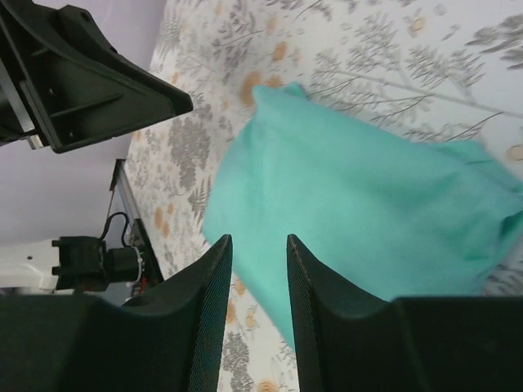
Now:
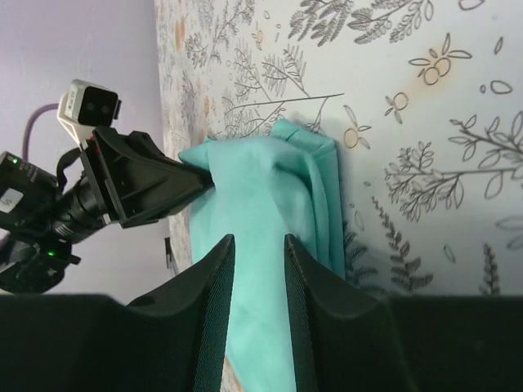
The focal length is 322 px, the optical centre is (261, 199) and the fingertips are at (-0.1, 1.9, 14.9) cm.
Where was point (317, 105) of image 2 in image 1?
[482, 115]
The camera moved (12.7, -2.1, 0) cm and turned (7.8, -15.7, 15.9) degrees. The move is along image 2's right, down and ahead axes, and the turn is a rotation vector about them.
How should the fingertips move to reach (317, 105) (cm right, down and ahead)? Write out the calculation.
Same point in image 1: (482, 115)
Lens distortion: small
With the camera's turn undone = (482, 115) rotated by (-7.8, 15.7, -15.9) degrees = (593, 62)
Parallax in x = 593 − 317 = 276 px
Pixels from centre = 593 − 261 = 332 px
Depth = (focal length × move right − pixels from centre × move ahead) / parallax = (322 × 12.7 − 332 × 0) / 276 = (4089.4 − 0) / 276 = 4089.4 / 276 = 14.8 cm
Right of the camera = (x − centre x) × depth / focal length = (317 − 261) × 14.8 / 322 = 2.6 cm
Down from the camera = (y − centre y) × depth / focal length = (105 − 199) × 14.8 / 322 = -4.3 cm
Offset = (right, down, depth) − fingertips = (2.6, -4.3, 14.8) − (-0.1, 1.9, 14.9) = (2.7, -6.2, -0.1) cm
Is that point where the fingertips would close? no
